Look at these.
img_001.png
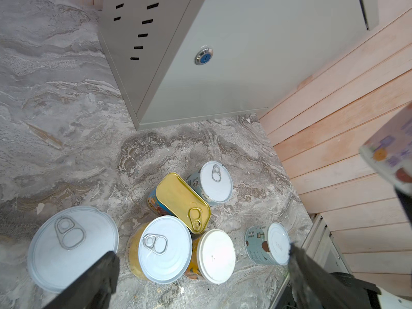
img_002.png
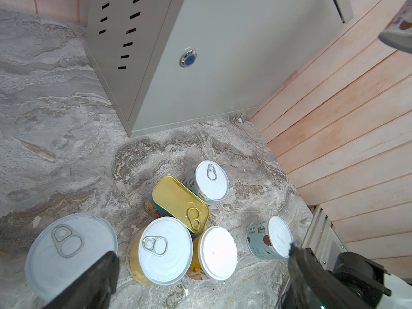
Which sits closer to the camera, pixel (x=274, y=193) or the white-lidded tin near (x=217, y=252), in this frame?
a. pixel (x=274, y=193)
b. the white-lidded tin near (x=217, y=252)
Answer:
b
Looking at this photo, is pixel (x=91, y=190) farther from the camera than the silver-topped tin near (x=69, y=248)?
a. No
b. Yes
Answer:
b
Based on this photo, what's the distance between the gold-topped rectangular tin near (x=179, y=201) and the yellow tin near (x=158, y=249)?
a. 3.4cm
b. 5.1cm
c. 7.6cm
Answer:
c
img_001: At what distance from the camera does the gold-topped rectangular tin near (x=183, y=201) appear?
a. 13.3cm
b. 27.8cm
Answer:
b
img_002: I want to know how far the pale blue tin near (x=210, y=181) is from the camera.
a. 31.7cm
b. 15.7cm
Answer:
a
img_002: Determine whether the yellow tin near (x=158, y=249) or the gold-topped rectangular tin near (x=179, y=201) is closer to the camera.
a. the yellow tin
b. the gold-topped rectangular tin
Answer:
a
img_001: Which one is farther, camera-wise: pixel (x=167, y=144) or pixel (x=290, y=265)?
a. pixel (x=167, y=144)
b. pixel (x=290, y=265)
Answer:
a
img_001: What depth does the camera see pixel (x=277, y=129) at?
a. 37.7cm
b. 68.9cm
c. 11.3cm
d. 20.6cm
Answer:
b
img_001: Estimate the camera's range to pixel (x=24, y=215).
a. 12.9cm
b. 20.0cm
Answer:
b
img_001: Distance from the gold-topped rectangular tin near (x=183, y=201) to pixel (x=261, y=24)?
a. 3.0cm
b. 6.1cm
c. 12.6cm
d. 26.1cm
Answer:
d
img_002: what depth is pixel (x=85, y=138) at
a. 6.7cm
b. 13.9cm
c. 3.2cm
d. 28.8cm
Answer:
d
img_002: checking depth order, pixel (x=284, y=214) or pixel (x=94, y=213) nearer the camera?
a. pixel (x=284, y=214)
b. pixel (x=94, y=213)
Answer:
b
